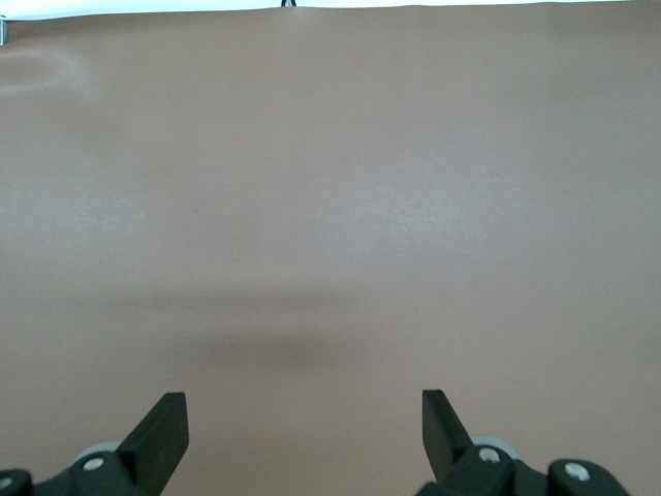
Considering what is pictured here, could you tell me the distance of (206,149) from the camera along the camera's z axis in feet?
1.989

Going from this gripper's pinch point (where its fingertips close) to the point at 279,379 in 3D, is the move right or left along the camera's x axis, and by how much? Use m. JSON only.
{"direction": "left", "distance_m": 0.071}

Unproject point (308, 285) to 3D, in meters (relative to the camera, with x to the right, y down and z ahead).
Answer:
(-0.037, 0.054, 0.602)

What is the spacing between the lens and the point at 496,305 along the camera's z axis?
1.925ft

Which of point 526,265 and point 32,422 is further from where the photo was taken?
point 32,422

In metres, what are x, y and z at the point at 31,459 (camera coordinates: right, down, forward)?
(-0.474, 0.329, 0.623)

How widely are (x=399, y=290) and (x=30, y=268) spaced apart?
57.5 cm

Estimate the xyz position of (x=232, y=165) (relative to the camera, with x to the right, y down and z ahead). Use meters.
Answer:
(-0.151, -0.127, 0.605)

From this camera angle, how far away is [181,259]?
2.009 feet

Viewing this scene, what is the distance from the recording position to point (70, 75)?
616mm

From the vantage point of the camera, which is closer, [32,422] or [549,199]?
[549,199]

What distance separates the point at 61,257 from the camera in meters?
0.620

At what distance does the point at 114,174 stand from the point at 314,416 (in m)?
0.484

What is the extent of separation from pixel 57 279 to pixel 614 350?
2.789 feet

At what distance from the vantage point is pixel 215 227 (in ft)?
1.996

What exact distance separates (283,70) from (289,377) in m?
0.463

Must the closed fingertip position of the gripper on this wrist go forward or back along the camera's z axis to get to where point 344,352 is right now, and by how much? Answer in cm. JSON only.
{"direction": "forward", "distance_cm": 43.7}

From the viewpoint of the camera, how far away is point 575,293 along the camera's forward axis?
0.580 metres

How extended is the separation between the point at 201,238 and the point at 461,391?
453mm

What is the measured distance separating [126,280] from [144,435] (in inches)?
22.30

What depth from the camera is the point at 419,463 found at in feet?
1.962

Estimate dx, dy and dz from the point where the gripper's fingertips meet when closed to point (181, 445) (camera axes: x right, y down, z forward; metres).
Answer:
(-0.045, 0.013, -0.018)

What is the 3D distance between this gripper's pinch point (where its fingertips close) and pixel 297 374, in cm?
46.3

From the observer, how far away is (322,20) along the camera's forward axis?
59.3cm
